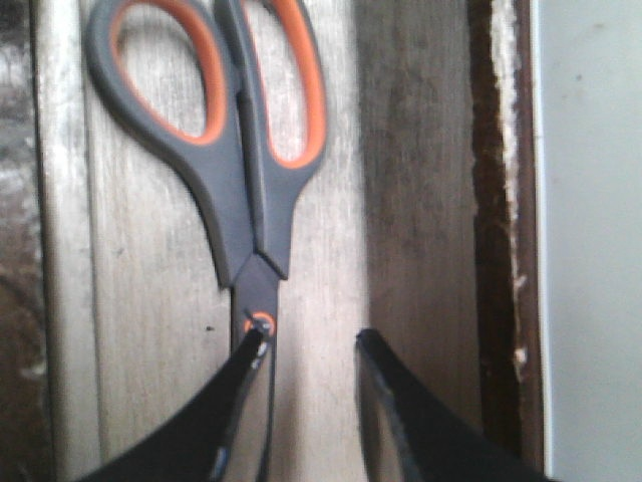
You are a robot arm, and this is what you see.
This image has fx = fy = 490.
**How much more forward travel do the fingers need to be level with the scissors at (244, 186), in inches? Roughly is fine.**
approximately 3 in

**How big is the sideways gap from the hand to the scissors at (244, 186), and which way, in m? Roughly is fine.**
0.03 m left

